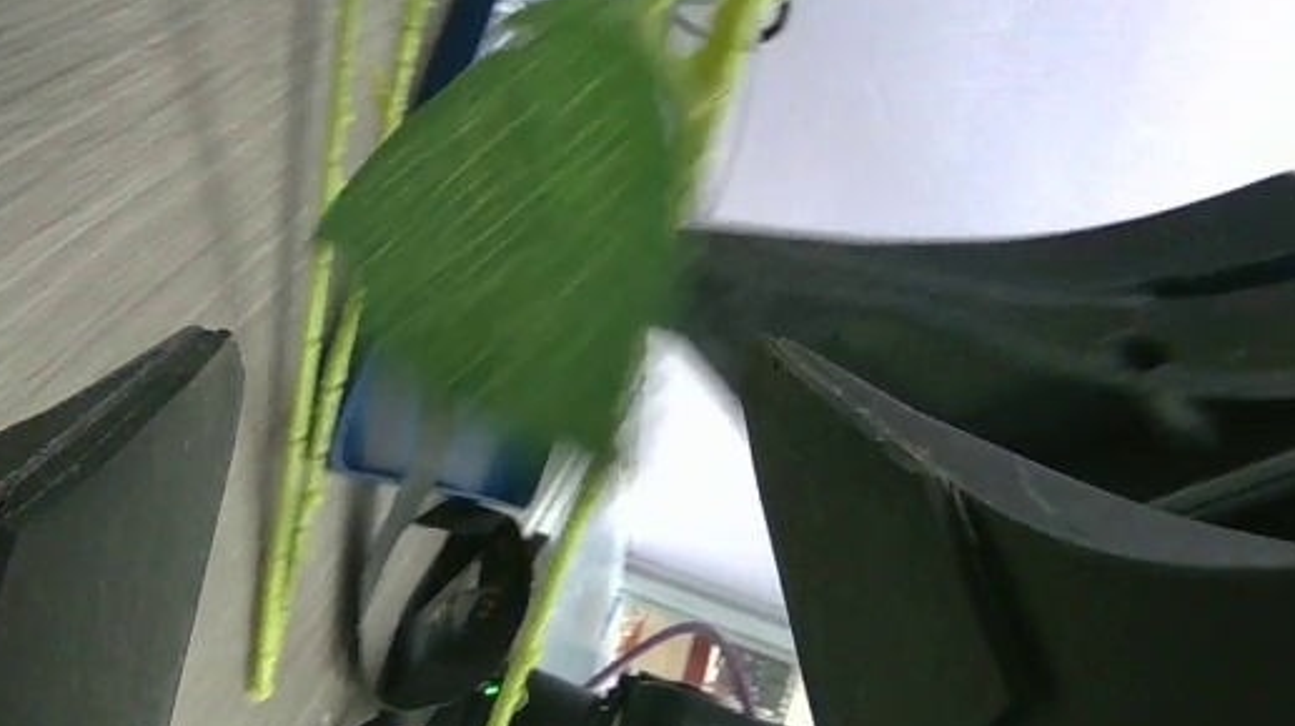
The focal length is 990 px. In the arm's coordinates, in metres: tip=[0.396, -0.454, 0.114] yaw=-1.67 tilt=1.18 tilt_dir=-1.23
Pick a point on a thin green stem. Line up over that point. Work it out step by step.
Thin green stem: pixel (271, 607)
Spot straight below the gripper: (30, 227)
Gap right in the picture ≈ 0.049 m
Gap up in the picture ≈ -0.150 m
Picture right, in the arm's axes = (cos(yaw), sin(yaw)) = (cos(-1.67), sin(-1.67)) = (-0.099, -0.995)
Picture up, in the arm's axes = (-sin(yaw), cos(yaw)) = (0.995, -0.099)
Move = gap right × picture right + gap up × picture up = 0.049 × (-0.099, -0.995) + (-0.150) × (0.995, -0.099) = (-0.154, -0.034) m
Target = tip + move = (0.396, -0.454) + (-0.154, -0.034) = (0.242, -0.488) m
Length of the move = √((-0.154)² + (-0.034)²) = 0.158 m
Lined up already (within 0.02 m)? 0.158 ≥ 0.02, so no
